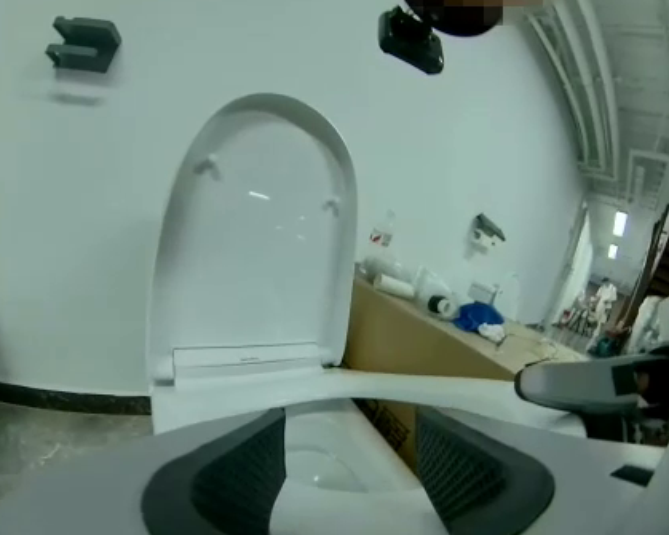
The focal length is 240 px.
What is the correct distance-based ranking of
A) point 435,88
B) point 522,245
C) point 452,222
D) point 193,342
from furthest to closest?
point 522,245 > point 452,222 > point 435,88 > point 193,342

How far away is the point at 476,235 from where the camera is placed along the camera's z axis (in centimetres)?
117.3

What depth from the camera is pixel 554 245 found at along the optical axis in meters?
2.132

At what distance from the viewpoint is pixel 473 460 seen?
0.187 ft

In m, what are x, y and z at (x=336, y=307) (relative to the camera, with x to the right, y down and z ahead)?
(0.003, 0.090, 0.538)

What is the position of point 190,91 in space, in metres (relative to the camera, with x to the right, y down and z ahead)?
(-0.364, -0.450, 0.504)

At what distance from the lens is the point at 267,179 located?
440mm

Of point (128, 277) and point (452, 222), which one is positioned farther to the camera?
point (452, 222)

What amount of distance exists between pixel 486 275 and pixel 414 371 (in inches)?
51.56

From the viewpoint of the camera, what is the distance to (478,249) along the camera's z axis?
4.153 feet

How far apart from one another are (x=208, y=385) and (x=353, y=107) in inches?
32.95

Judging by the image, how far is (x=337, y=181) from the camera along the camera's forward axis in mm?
521

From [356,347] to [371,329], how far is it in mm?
60

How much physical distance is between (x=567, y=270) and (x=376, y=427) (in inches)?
161.94

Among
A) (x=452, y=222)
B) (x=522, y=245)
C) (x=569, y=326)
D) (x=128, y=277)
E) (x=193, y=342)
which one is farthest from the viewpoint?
(x=569, y=326)

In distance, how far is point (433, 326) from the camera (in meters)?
0.395

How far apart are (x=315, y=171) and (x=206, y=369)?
0.432 meters

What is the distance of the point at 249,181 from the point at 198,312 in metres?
0.249

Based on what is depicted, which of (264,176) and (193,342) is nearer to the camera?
(193,342)

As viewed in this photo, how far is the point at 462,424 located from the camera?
0.073m

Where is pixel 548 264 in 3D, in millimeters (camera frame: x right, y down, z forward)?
(2409, -91, 2178)

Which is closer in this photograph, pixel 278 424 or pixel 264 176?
pixel 278 424

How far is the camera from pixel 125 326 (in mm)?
563
